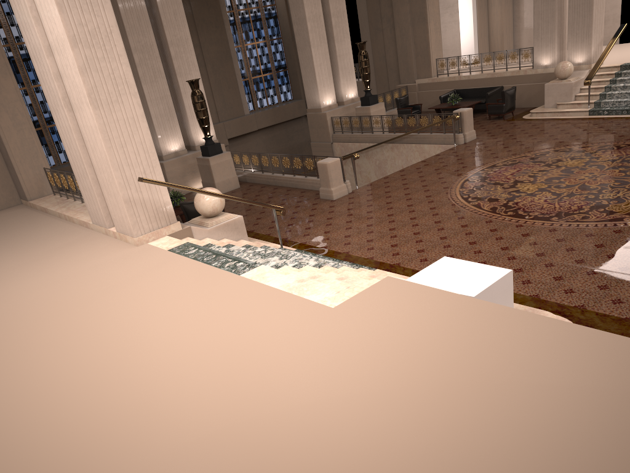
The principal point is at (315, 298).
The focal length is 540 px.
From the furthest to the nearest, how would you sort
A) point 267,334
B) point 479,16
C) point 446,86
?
point 479,16 > point 446,86 > point 267,334

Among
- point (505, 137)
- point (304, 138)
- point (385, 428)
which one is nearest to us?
point (385, 428)

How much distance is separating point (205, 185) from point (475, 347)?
37.9 ft

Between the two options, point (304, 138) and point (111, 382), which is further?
point (304, 138)

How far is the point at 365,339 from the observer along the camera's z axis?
4.40m

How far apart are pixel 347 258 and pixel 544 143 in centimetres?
709

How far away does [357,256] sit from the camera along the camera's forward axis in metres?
8.59

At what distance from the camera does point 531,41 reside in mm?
21995

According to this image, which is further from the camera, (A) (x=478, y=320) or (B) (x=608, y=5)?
(B) (x=608, y=5)

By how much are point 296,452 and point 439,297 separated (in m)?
2.14

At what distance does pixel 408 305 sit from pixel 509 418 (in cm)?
168

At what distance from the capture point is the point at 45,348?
17.5 feet

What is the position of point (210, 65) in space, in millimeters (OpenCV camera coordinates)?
(-4207, -9399, 21869)

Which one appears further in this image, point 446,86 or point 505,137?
point 446,86

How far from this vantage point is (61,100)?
7.75 m

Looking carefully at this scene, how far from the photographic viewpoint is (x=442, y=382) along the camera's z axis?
370 centimetres

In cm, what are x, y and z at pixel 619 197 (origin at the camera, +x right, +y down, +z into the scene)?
(497, -166, 886)

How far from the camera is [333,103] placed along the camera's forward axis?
704 inches

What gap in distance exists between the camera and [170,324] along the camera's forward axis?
5.31 m

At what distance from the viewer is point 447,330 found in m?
4.29

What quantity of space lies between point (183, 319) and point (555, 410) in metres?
3.47

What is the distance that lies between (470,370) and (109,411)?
2695 millimetres

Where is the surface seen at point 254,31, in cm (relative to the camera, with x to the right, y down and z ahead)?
(-263, -1158, 2353)
